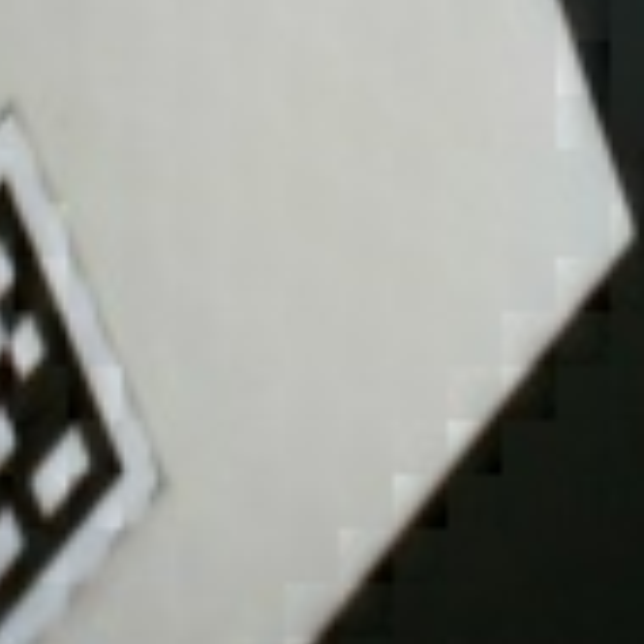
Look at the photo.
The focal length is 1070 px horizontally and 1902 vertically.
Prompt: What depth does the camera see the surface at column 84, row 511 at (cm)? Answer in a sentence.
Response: The z-distance from the camera to the surface at column 84, row 511 is 10.2 cm.

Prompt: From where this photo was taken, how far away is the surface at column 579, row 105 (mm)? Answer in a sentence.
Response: From the viewpoint of this photo, the surface at column 579, row 105 is 111 mm away.

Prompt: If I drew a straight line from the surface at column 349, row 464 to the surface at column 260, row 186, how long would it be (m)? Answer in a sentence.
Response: The distance of the surface at column 349, row 464 from the surface at column 260, row 186 is about 0.019 m.

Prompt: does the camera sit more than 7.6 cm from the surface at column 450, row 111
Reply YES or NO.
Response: YES

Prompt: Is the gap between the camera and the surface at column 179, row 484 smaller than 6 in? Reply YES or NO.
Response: YES

